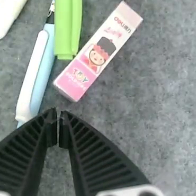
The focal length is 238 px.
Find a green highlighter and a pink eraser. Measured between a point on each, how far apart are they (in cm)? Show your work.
Green highlighter: pixel (68, 10), depth ≈ 11.5 cm
Pink eraser: pixel (98, 53), depth ≈ 12.4 cm
Offset in the image plane ≈ 2.5 cm
Depth offset = 12.4 - 11.5 = 0.9 cm
Straight-line distance = sqrt(offset in the image plane^2 + depth offset^2) = sqrt(2.5^2 + 0.9^2) = 2.7 cm
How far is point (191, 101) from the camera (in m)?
0.15
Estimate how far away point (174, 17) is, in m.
0.15
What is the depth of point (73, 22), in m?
0.12
